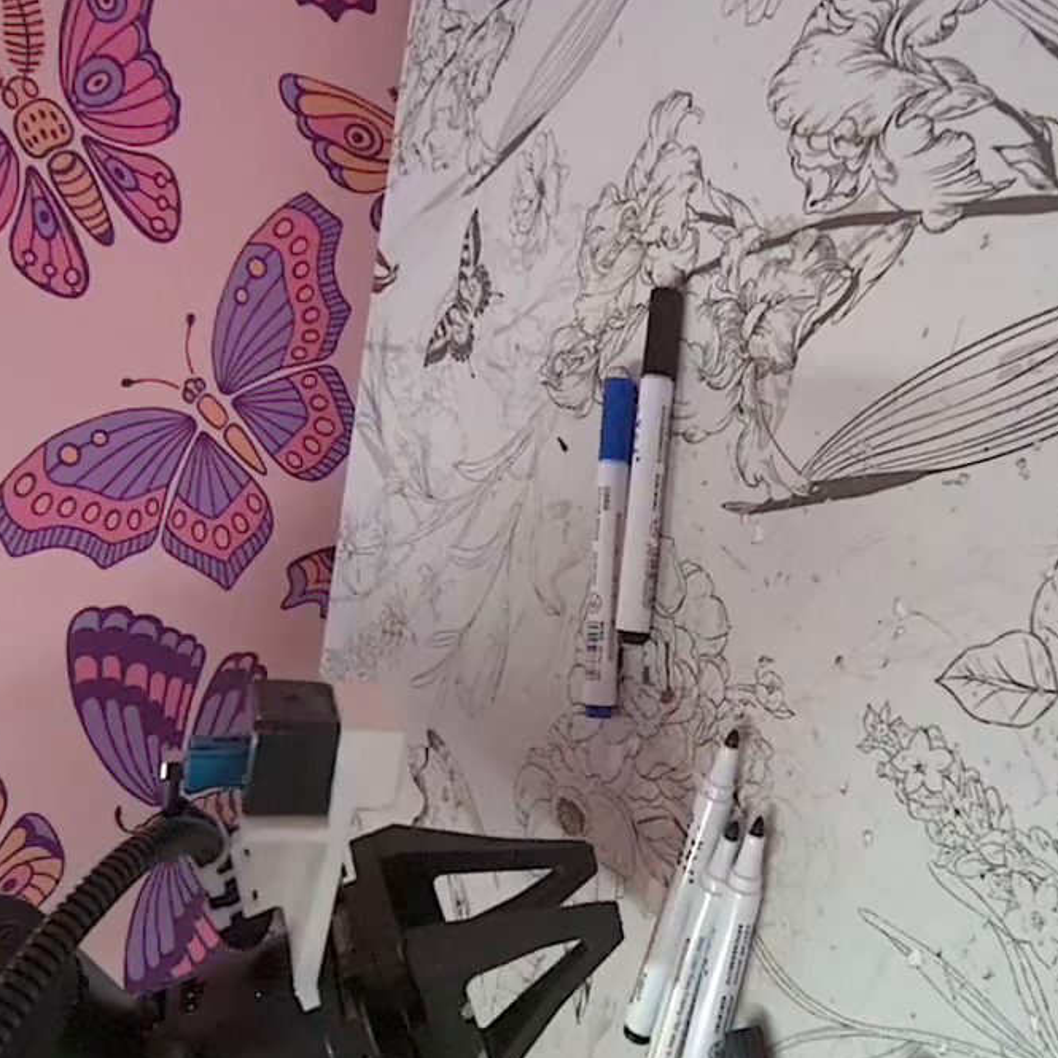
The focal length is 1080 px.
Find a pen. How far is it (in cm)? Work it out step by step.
Location: (678, 921)
Opposite edges: (636, 1043), (739, 733)
Size in the image = √((739 - 636)² + (1043 - 733)²) = 327 px
Real size ≈ 12.3 cm
Depth = focal length · real size / size in the image = 1080 · 12.3 / 327 = 40.6 cm
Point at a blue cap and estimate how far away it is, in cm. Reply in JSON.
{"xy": [614, 392], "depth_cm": 45.9}
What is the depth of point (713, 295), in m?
0.43
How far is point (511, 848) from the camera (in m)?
0.40
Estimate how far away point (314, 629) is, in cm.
82.0
